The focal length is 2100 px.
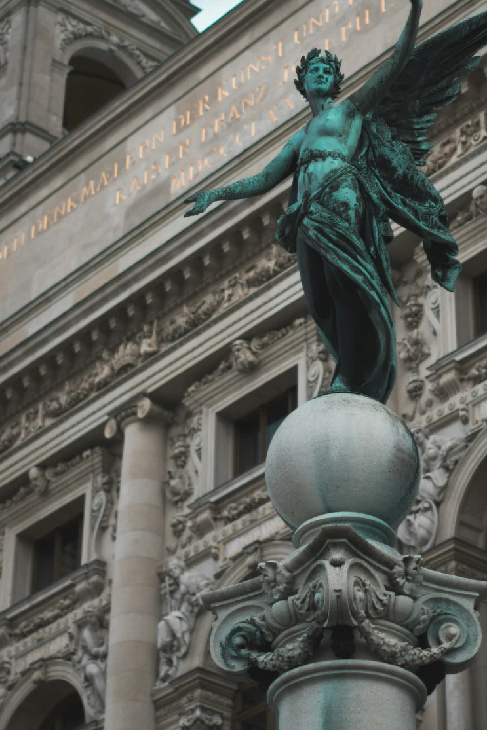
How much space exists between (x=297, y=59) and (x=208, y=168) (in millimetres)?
1921

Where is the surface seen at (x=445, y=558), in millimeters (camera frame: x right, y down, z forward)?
(2009, 1925, 20998)

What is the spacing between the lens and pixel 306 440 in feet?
27.8

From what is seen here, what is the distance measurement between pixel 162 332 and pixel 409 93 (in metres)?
16.5

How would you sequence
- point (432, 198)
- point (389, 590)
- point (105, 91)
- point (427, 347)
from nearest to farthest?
point (389, 590)
point (432, 198)
point (427, 347)
point (105, 91)

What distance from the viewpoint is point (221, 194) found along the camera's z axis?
32.9 ft

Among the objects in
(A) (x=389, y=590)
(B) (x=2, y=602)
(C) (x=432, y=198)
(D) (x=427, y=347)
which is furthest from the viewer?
(B) (x=2, y=602)

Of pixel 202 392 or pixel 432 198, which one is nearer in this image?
pixel 432 198

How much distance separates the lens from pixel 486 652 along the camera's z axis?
814 inches

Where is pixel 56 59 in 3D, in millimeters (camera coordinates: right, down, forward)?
(-3290, -5376, 36786)

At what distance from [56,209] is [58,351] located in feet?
11.8

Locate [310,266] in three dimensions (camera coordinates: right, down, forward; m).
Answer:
(0.29, -0.43, 9.22)

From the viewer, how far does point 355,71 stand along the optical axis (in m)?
24.8

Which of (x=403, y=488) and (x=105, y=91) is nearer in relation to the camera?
(x=403, y=488)

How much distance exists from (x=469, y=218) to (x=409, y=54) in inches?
516

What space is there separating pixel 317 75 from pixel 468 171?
512 inches

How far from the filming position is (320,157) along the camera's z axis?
9403 millimetres

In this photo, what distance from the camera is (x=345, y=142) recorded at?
9463 mm

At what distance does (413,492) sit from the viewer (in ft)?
28.5

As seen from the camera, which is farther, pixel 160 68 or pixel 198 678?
pixel 160 68

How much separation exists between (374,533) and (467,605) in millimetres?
481

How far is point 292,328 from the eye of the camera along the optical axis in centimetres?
2444

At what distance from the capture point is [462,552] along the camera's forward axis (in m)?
21.0
